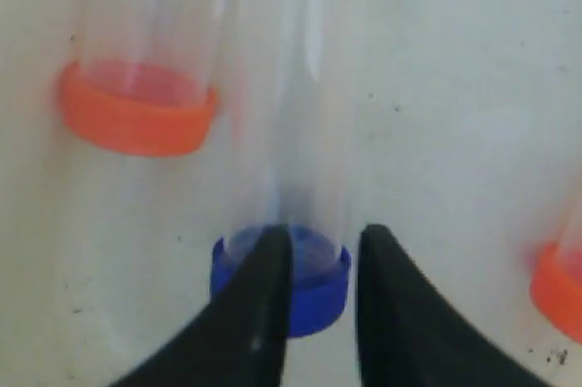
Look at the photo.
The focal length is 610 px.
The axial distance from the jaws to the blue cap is 1.6 cm.
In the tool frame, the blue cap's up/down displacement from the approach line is 1.8 cm down.
